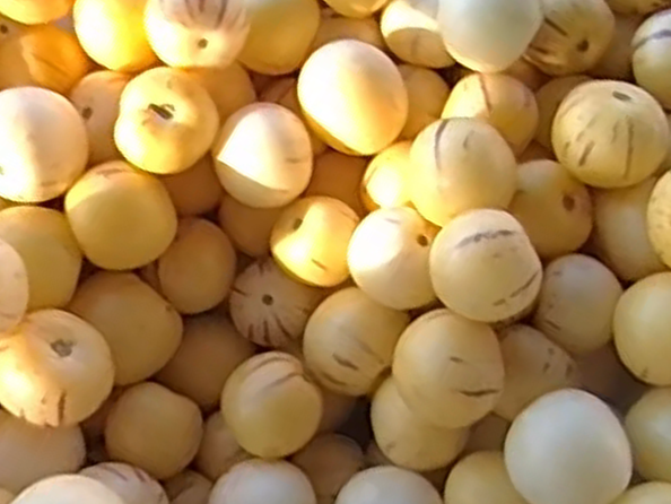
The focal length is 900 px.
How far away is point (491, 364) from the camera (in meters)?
0.44

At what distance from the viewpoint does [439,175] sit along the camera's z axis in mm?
447

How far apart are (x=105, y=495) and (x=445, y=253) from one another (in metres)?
0.19

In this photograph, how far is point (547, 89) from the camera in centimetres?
52.6

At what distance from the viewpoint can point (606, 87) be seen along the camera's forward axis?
1.512ft

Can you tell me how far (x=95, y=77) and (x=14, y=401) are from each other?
18.6 cm

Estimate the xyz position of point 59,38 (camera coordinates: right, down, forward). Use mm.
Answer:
(-155, -119, 506)

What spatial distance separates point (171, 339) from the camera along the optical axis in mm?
514

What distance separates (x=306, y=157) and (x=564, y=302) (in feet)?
0.51

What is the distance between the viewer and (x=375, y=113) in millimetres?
494

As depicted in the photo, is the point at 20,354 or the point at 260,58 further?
the point at 260,58

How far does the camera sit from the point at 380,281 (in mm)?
462

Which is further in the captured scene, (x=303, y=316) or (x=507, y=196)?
(x=303, y=316)

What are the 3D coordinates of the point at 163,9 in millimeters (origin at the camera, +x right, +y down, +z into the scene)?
(-89, -125, 463)

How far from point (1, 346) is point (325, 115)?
0.20 m

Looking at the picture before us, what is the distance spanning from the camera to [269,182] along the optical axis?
1.593ft

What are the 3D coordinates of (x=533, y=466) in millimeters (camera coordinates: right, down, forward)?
(93, 100, 425)

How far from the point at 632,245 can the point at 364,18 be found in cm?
20.1

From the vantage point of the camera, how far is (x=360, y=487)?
476 millimetres

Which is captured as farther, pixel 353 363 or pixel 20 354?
pixel 353 363

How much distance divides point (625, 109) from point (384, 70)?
0.13m
